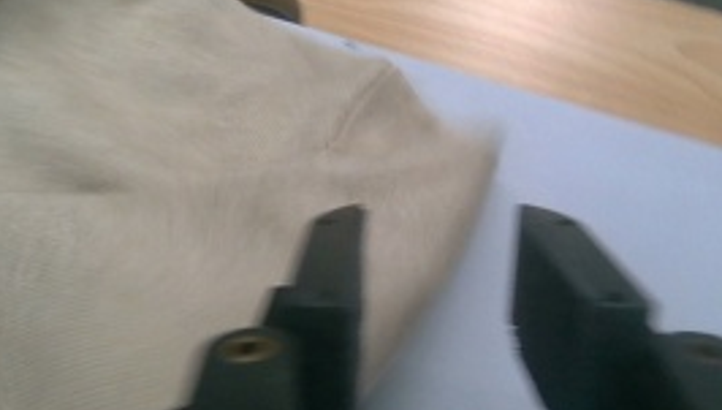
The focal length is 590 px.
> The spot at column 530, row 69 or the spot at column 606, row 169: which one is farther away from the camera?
spot at column 530, row 69
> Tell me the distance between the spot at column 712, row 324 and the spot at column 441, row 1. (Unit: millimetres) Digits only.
160
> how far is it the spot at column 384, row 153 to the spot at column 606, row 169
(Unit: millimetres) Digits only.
76
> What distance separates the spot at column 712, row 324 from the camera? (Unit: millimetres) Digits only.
175
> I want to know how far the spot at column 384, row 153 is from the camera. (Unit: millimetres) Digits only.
187
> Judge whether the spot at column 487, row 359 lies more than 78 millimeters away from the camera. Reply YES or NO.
YES
